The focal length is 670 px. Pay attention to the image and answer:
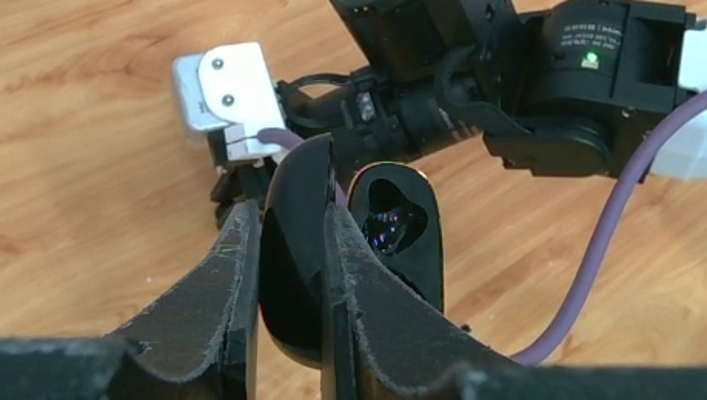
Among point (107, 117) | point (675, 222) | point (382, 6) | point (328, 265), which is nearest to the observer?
point (328, 265)

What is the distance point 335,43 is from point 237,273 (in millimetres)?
474

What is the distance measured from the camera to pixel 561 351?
503 mm

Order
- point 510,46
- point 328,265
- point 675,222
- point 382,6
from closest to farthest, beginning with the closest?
point 328,265
point 382,6
point 510,46
point 675,222

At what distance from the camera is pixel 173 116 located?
1.611ft

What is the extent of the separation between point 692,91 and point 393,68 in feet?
0.432

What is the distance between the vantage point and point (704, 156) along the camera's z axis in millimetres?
302

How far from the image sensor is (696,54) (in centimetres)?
29.7

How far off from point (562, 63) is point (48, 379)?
301mm

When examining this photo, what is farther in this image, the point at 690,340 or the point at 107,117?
the point at 690,340

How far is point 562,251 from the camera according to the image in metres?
0.536

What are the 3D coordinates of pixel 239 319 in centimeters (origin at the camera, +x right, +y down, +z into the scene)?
(-1.5, 1.5, 8.6)

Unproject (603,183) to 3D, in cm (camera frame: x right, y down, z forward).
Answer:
(20.6, -1.5, 57.1)

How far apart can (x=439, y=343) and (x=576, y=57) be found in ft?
0.833

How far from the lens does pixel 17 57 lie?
47.3cm

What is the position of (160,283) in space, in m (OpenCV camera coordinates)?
(-0.130, 0.056, 0.444)

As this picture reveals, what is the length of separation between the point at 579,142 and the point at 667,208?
319 mm

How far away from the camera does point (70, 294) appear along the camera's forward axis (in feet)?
1.395

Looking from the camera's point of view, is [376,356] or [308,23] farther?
[308,23]

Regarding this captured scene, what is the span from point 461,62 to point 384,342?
0.831 feet

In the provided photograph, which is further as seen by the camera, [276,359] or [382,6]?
[276,359]

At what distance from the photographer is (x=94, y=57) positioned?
19.31 inches

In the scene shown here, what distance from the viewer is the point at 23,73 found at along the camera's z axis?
0.471 metres
